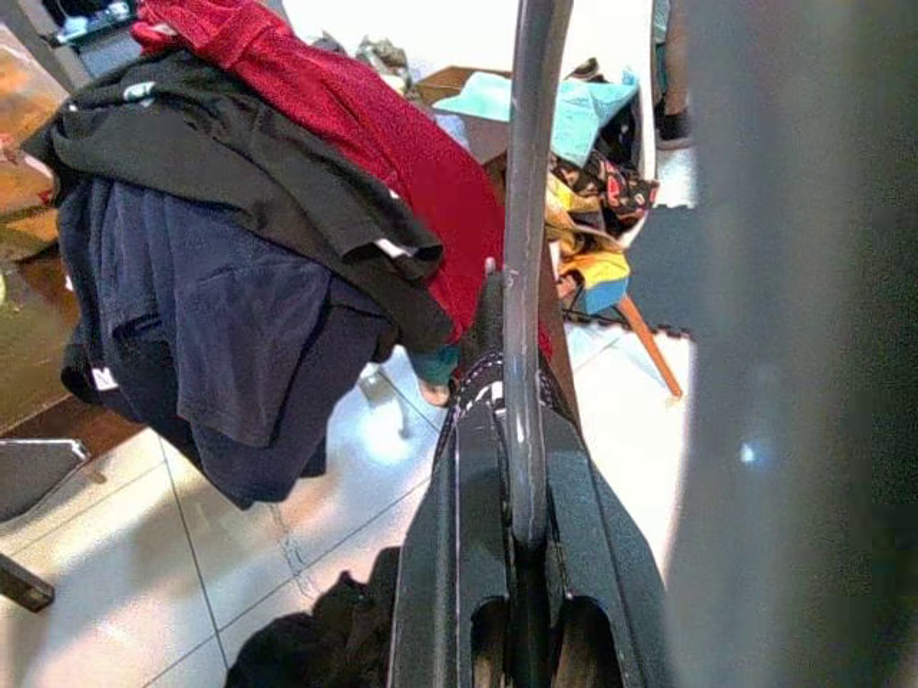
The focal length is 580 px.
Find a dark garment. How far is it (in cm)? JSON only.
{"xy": [167, 125], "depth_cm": 45.8}
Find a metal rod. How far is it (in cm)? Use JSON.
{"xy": [534, 508], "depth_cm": 7.3}
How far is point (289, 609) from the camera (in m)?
1.03
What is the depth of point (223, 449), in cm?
47.4
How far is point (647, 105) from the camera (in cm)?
84.4
